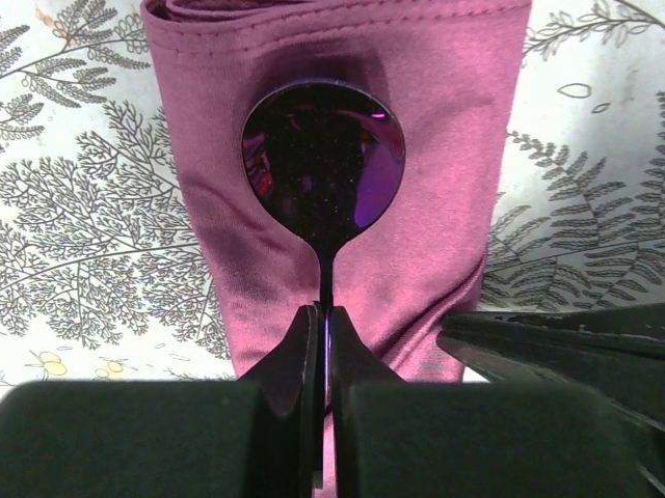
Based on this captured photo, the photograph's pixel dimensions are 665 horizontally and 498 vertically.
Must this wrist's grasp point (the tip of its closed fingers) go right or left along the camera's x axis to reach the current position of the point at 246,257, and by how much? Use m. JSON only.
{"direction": "left", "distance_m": 0.027}

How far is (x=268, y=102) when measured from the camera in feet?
0.353

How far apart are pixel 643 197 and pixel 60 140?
18.5cm

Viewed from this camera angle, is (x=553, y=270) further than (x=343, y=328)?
Yes

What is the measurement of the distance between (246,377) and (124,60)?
100 mm

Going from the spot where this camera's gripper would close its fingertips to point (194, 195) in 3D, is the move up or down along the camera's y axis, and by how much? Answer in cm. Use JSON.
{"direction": "up", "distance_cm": 3.7}

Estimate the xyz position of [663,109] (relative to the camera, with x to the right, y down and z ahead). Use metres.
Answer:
(0.091, -0.039, 0.123)

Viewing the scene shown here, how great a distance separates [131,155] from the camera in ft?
0.471

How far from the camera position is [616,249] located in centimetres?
14.6

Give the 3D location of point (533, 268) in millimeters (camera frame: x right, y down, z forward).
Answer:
(69, 7, 153)

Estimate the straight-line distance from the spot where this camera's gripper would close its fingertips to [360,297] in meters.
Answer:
0.014

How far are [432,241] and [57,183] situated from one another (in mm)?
128

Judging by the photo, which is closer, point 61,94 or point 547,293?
point 61,94

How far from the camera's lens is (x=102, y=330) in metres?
0.187

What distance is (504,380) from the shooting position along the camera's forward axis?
14.2cm

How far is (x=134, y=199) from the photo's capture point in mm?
152

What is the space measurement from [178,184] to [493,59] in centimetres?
10.2

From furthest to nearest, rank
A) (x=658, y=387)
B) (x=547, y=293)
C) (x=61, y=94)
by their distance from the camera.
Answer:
(x=547, y=293)
(x=61, y=94)
(x=658, y=387)

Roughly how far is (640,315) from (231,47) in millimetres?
128

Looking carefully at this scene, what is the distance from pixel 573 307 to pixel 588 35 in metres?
0.091

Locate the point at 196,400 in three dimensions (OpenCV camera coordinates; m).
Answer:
(-0.010, 0.011, 0.033)

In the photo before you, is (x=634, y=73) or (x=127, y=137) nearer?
(x=634, y=73)

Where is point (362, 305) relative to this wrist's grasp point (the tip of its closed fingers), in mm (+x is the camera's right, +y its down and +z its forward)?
(13, 0, 8)

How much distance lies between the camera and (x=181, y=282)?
170 mm

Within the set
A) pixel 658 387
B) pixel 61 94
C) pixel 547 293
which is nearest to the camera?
pixel 658 387

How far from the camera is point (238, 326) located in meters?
0.169

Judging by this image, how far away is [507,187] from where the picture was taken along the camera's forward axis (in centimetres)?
13.8
